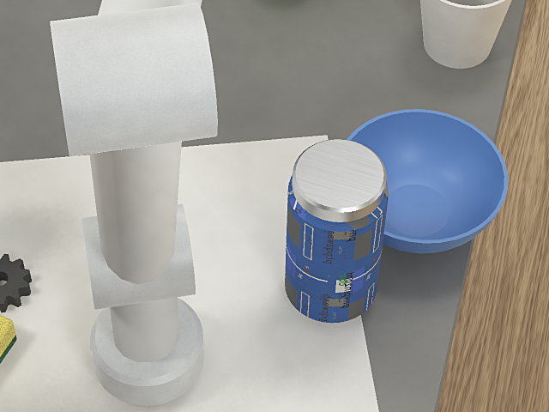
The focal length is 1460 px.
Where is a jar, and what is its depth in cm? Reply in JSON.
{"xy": [334, 230], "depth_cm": 99.3}
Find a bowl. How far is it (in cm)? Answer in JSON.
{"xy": [435, 178], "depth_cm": 117.0}
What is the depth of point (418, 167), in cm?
117.3
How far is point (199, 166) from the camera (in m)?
1.181
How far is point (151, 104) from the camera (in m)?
0.632
